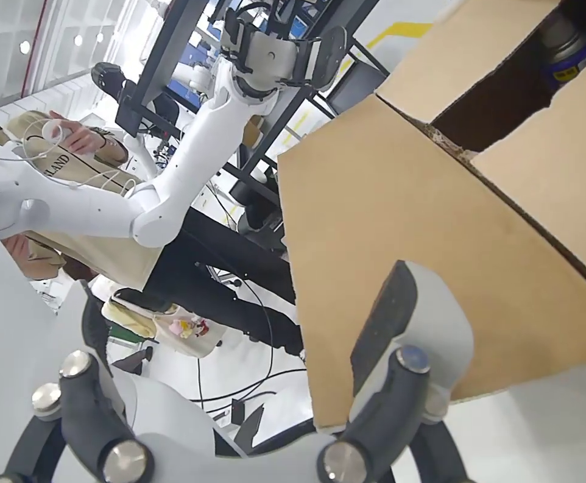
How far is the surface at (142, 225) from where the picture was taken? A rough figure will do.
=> 51 centimetres
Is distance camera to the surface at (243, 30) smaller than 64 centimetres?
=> Yes
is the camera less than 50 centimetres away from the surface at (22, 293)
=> Yes
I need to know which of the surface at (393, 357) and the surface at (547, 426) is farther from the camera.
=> The surface at (547, 426)
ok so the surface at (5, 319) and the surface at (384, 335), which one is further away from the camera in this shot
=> The surface at (5, 319)
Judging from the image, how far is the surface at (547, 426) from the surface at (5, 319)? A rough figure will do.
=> 47 centimetres
